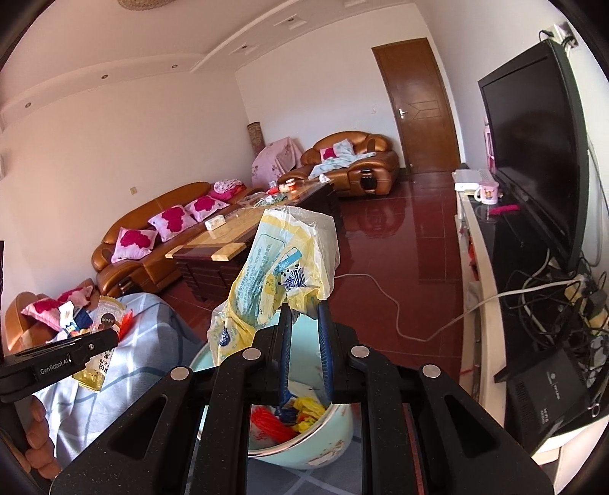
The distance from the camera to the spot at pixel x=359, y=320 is 106.5 centimetres.
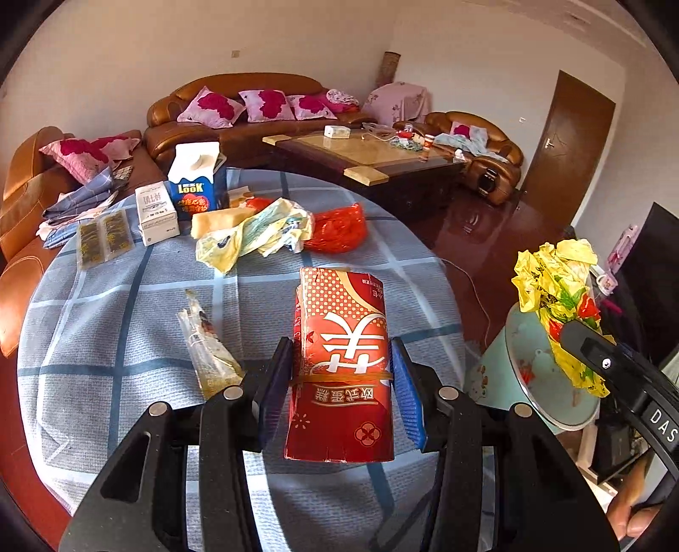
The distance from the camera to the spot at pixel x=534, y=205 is 282.9 centimetres.
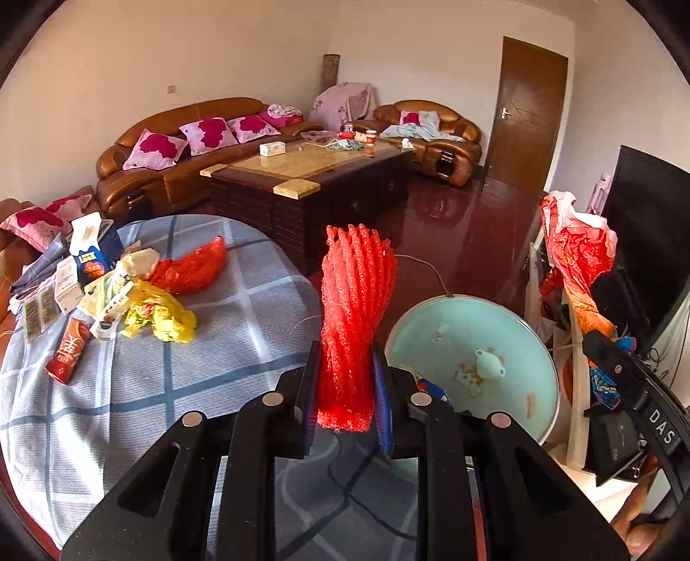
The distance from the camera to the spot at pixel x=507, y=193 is 261.6 centimetres.
